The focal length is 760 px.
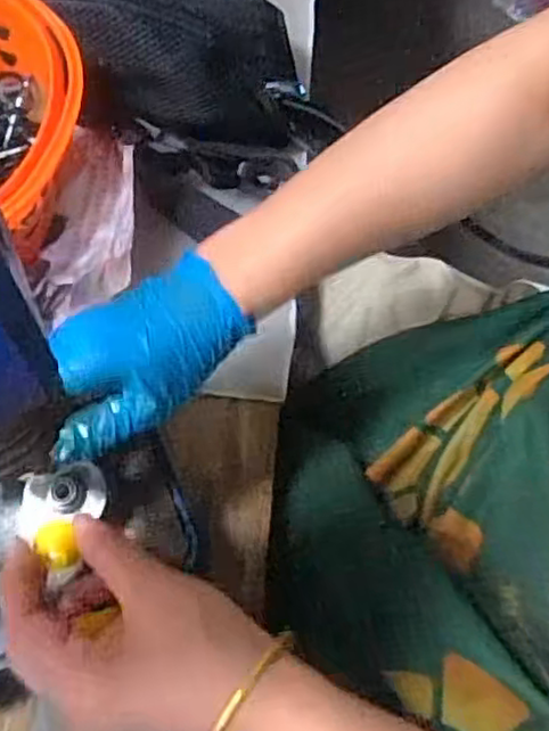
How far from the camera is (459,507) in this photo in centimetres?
44.2

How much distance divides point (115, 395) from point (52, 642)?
0.354 ft

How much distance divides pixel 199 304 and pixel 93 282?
12.2cm

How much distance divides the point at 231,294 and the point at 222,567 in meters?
0.167

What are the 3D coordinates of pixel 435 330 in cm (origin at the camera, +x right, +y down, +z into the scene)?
(10.8, -2.7, 52.5)

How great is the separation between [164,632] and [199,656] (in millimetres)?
17

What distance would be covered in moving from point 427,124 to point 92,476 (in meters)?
0.245

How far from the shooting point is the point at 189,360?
37.2 centimetres

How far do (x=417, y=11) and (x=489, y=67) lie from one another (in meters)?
1.231

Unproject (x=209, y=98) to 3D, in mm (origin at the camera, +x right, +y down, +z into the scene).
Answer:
(-48, -196, 528)

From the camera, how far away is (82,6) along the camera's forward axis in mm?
467

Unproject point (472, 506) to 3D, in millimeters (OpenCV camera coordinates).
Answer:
(106, 73, 436)

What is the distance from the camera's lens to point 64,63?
422 mm

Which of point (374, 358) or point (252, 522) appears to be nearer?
point (252, 522)

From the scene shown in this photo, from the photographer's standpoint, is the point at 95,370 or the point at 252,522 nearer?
the point at 95,370

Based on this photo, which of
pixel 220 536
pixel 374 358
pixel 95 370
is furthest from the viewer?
pixel 374 358

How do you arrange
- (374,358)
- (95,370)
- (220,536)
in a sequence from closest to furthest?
(95,370) < (220,536) < (374,358)

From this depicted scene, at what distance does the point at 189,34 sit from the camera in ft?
1.625

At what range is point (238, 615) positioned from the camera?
33.5 centimetres

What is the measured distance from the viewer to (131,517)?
1.369 feet

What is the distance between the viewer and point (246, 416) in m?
0.487

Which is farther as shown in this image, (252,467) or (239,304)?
(252,467)

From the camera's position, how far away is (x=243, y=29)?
0.508 m
